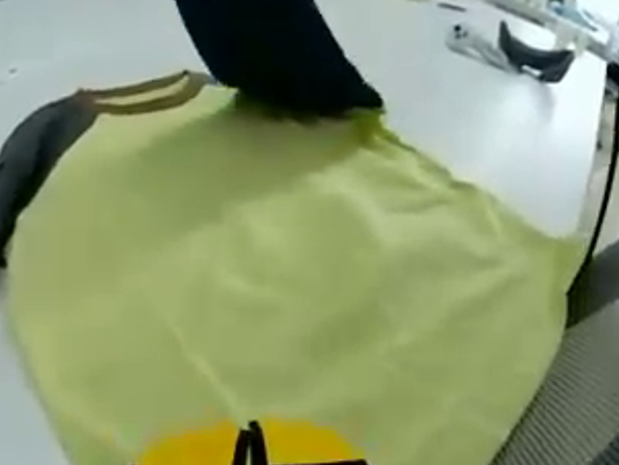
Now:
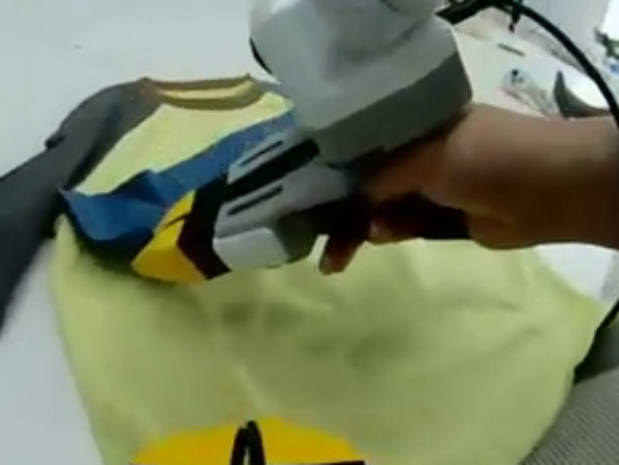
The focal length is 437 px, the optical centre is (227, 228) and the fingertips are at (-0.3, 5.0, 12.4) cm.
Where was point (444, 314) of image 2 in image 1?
[412, 277]
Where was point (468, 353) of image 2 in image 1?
[444, 313]
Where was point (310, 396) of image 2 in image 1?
[283, 384]
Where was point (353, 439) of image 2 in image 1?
[334, 421]
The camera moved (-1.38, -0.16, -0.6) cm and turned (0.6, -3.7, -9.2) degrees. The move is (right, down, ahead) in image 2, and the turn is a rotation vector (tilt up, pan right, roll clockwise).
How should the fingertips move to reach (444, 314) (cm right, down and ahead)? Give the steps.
In image 1: (412, 277)
Lens distortion: too large to triangulate
Depth by eye ≈ 24.9 cm
Right of the camera ≈ 13.7 cm
Down from the camera ≈ 5.4 cm
Offset = (right, down, depth) - fingertips = (13.7, 5.4, 24.9) - (-0.3, 5.0, 12.4) = (14.0, 0.4, 12.5) cm
Would closing now pinch that exact spot? no
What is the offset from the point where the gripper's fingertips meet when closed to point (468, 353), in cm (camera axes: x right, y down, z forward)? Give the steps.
In image 1: (444, 313)
Lens distortion: too large to triangulate
Depth by eye ≈ 22.8 cm
Right of the camera ≈ 14.6 cm
Down from the camera ≈ 7.6 cm
Offset = (right, down, depth) - fingertips = (14.6, 7.6, 22.8) - (-0.3, 5.0, 12.4) = (14.9, 2.6, 10.4) cm
Would closing now pinch that exact spot? no
